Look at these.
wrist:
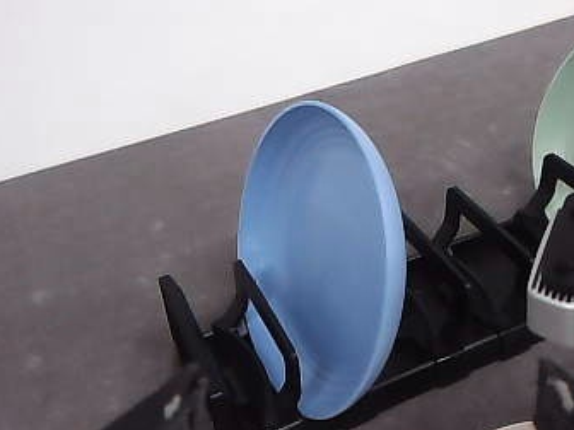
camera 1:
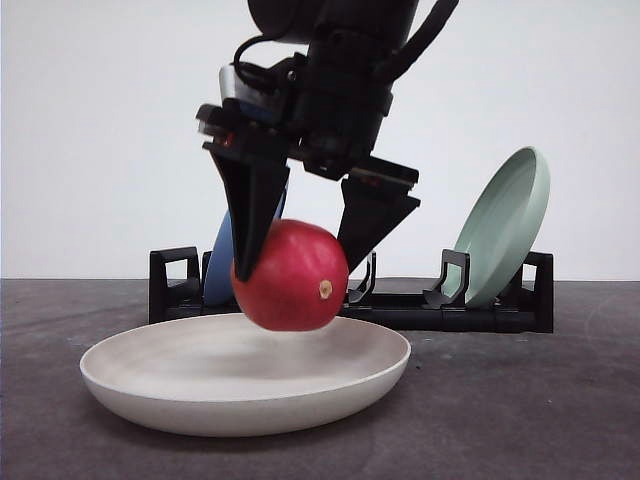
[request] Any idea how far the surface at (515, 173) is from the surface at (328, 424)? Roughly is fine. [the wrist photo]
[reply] 337 millimeters.
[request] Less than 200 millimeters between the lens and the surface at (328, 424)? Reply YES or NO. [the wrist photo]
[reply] NO.
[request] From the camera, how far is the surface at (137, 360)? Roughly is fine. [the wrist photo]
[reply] 579 millimeters.
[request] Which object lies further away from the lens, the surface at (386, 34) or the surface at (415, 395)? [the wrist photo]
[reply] The surface at (386, 34).
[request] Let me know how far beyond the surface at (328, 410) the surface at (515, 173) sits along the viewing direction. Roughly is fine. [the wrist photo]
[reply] 249 millimeters.
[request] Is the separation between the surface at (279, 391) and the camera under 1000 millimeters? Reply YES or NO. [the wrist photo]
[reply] YES.
